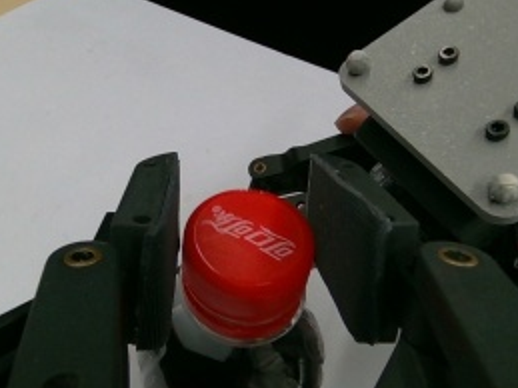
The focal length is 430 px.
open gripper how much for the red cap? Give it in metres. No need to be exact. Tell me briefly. roughly 0.03 meters
